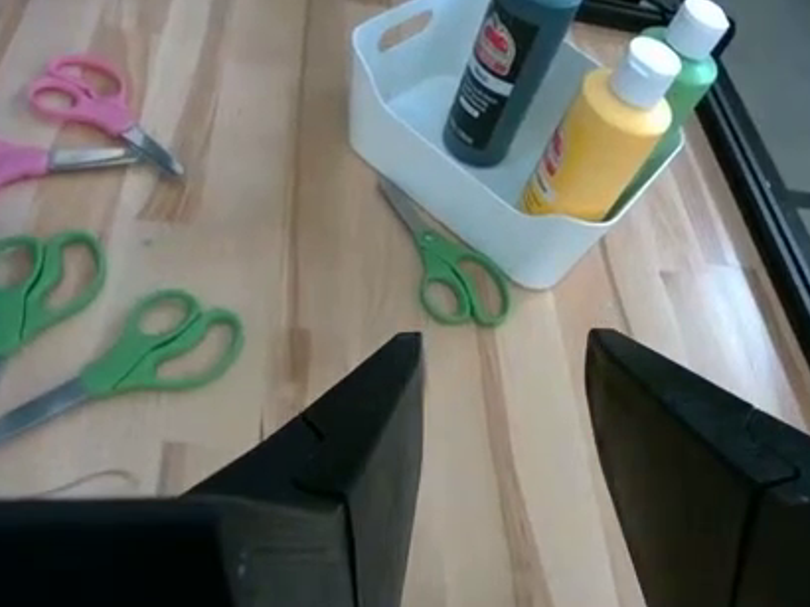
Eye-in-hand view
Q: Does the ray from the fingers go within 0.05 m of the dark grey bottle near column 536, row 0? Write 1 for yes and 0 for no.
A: 0
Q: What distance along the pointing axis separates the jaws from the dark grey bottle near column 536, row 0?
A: 29 cm
